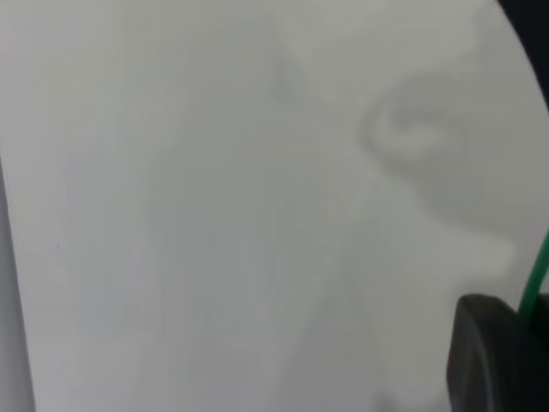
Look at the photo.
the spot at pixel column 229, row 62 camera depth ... 0.319 metres
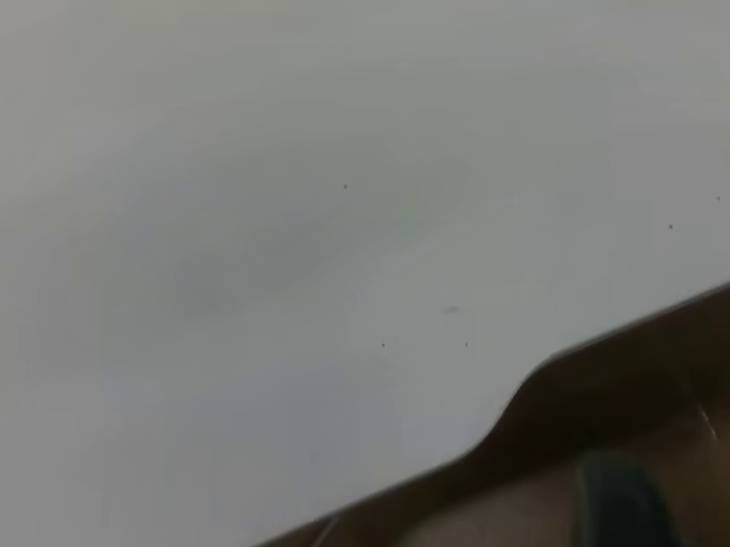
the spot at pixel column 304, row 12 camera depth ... 0.499 metres
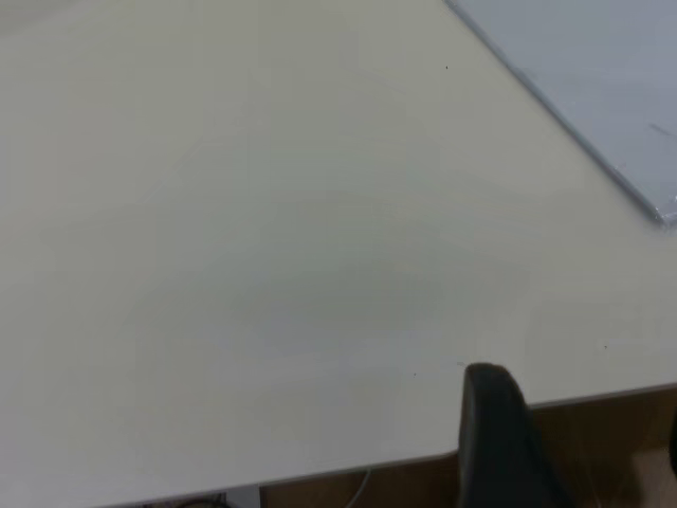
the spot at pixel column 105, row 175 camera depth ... 0.556 metres
